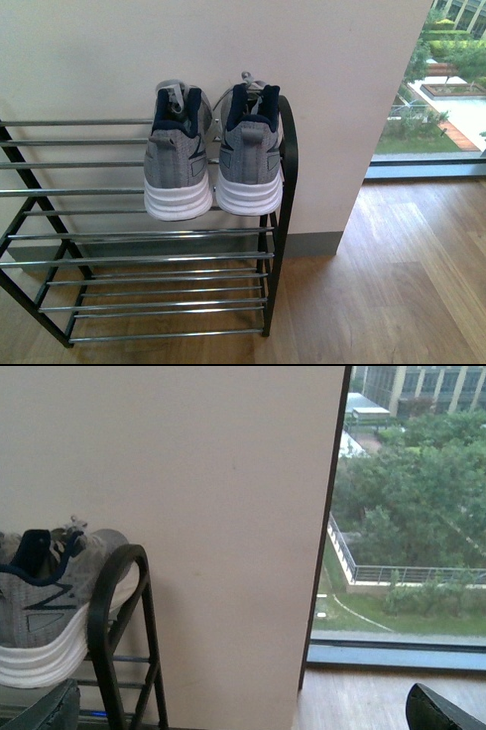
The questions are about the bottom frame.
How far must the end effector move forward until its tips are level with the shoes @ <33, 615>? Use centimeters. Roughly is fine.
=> 22 cm more.
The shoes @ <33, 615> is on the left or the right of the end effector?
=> Going by the photo, left.
